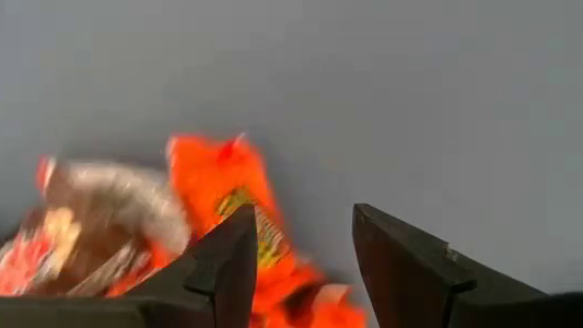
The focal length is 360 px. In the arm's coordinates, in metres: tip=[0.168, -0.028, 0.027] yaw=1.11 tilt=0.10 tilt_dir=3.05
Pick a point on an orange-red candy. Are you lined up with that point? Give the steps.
Orange-red candy: at (229, 186)
Where the gripper would land: (298, 186)
Error right in the image: about -0.026 m
Error up in the image: about 0.005 m
Image right, in the arm's axes = (cos(yaw), sin(yaw)) = (cos(1.11), sin(1.11)) = (0.445, 0.896)
Image up, in the arm's axes = (-sin(yaw), cos(yaw)) = (-0.896, 0.445)
Move = error right * image right + error up * image up = -0.026 * (0.445, 0.896) + 0.005 * (-0.896, 0.445) = (-0.016, -0.021) m
New position = tip + move = (0.168, -0.028) + (-0.016, -0.021) = (0.152, -0.049) m
Length of the move = sqrt((-0.016)^2 + (-0.021)^2) = 0.026 m
Lined up (within 0.02 m)? 0.026 >= 0.02, so no
